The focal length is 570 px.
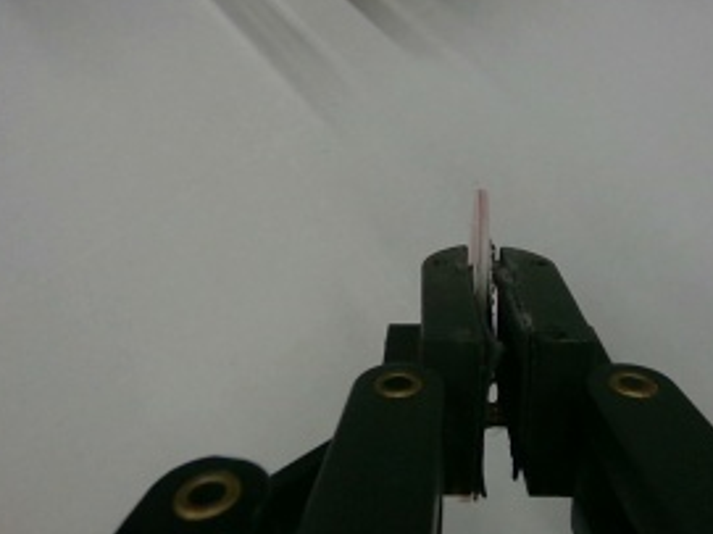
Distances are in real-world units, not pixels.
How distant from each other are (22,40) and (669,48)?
0.812 feet

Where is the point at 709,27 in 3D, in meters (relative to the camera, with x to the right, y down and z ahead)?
(0.127, -0.087, 0.189)

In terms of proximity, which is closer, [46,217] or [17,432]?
[17,432]

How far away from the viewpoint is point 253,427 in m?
0.156

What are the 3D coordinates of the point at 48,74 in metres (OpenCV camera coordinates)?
(-0.115, -0.073, 0.232)

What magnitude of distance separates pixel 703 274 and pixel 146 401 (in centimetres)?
15.9

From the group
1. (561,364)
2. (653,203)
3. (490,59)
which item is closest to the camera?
(561,364)

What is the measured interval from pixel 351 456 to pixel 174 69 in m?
0.201

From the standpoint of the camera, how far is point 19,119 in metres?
0.223

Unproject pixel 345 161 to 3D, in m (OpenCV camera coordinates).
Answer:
(-0.003, -0.035, 0.190)

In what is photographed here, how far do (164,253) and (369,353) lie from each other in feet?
0.241

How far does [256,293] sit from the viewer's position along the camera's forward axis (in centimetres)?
17.4

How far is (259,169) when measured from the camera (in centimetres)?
19.5

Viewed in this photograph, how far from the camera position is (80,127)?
0.217 metres

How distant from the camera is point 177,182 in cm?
19.8

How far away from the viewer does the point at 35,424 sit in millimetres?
168

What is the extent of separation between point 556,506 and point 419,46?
0.160 metres

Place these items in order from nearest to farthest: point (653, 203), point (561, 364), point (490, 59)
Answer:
point (561, 364), point (653, 203), point (490, 59)

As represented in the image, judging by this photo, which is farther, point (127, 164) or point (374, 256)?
point (127, 164)

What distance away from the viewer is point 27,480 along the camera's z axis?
0.529 ft

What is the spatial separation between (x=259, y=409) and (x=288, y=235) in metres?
0.053

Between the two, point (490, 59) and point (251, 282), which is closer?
point (251, 282)

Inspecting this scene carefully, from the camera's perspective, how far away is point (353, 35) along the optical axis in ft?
0.707
